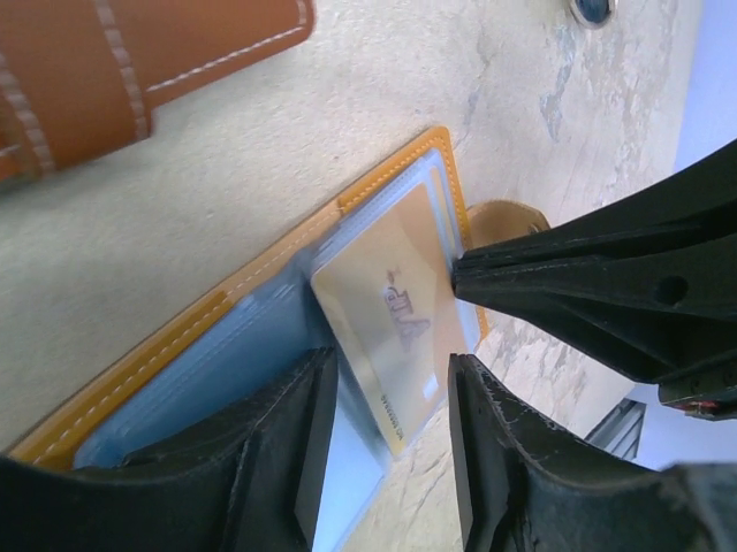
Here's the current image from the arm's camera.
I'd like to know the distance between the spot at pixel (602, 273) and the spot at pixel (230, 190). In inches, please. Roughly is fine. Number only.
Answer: 4
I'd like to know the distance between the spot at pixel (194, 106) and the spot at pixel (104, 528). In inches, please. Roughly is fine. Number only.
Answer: 4
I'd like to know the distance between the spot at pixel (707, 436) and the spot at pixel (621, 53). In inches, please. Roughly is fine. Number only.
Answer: 19
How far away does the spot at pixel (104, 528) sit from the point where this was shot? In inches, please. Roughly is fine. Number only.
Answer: 2
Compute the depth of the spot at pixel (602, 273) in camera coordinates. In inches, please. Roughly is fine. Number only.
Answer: 5
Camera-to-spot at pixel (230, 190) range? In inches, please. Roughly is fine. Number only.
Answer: 5
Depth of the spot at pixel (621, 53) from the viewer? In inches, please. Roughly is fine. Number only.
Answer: 13
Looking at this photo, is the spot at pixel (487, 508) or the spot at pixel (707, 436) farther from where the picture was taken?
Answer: spot at pixel (707, 436)
